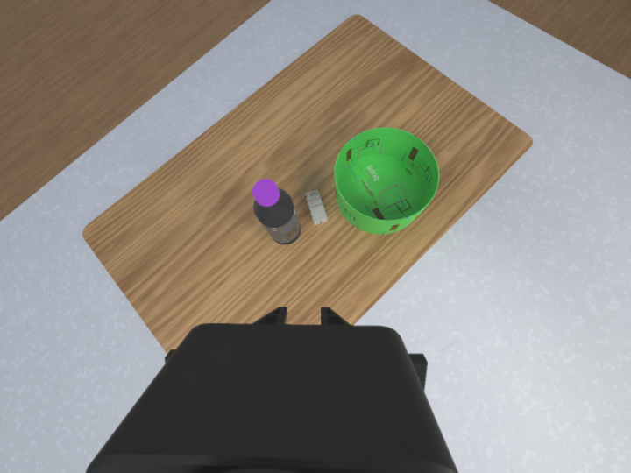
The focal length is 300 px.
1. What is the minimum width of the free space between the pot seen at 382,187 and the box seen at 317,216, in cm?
2.4
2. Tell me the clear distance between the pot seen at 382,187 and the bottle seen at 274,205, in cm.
6.8
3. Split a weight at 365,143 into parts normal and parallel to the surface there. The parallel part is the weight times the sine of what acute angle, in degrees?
88
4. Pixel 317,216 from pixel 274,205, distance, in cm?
13.2
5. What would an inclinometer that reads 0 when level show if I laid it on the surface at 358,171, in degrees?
0
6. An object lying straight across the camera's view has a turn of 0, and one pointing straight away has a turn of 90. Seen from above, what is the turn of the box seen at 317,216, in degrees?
72
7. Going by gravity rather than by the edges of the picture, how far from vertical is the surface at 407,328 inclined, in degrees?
90
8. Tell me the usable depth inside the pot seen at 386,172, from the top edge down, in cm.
7.1
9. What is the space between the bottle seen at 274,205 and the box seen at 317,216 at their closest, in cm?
2.2
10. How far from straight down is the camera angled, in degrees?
16
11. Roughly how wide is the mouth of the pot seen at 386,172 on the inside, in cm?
14.8
